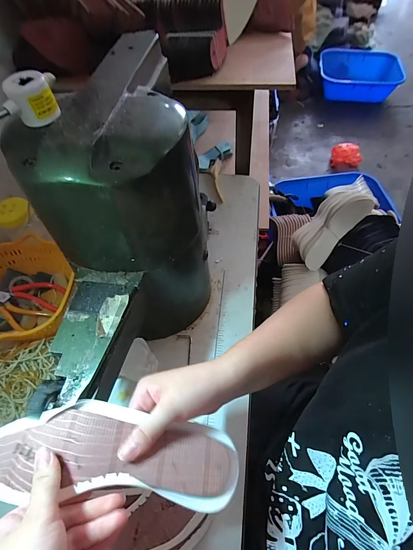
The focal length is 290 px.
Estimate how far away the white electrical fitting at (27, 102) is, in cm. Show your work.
Opposite edges: (3, 105), (58, 105)
Physical size: about 5.4 cm
Size in pixels = 58 - 3 = 55 px
Depth = focal length * physical size / size in pixels = 290 * 5.4 / 55 = 28.5 cm
